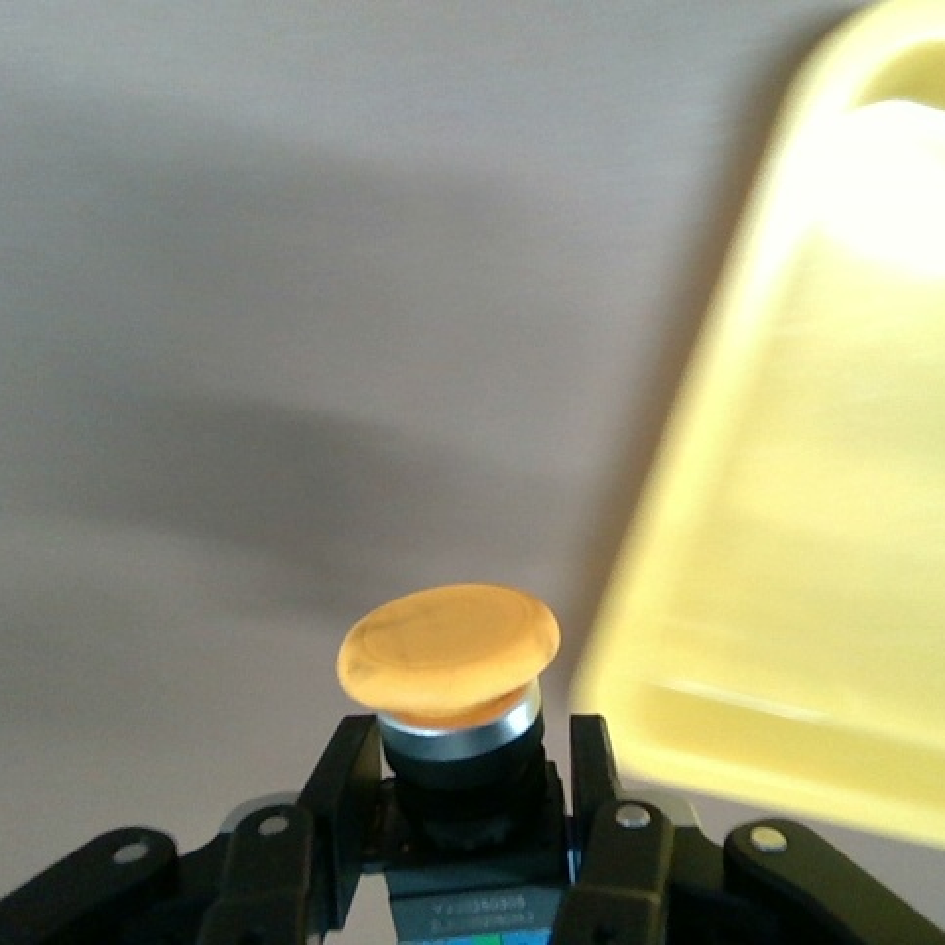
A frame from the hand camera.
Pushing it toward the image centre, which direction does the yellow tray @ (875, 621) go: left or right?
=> Left.
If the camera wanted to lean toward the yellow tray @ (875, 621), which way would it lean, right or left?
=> Right.
